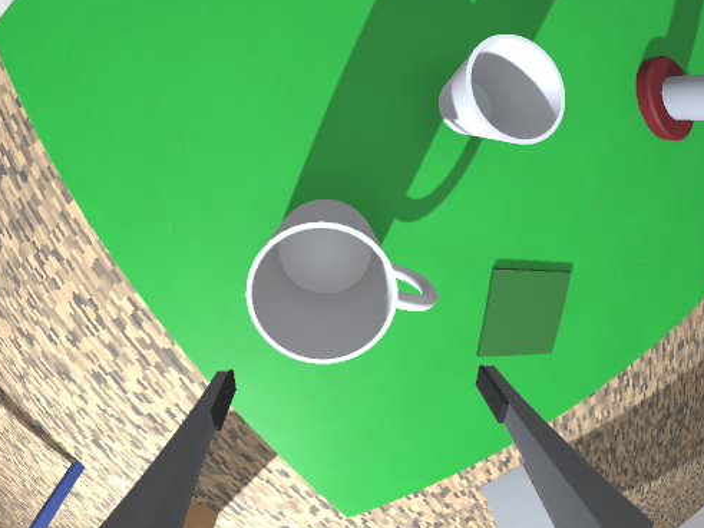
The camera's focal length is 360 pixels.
- Does the camera see the tile at (522, 312) at a greater distance than the cup at (505, 92)? Write 1 for yes and 0 for no.
- 1
- which one is more distant the spot at (171, 92) or the spot at (167, 324)
- the spot at (167, 324)
- What's the depth of the mug at (327, 286) in this frame?
- 30.0cm
- Guess how far the spot at (382, 376) is from the lens.
- 33.2cm
- Along the camera's depth axis, how much farther is the spot at (45, 492) than the spot at (198, 174)?
- 106.8cm
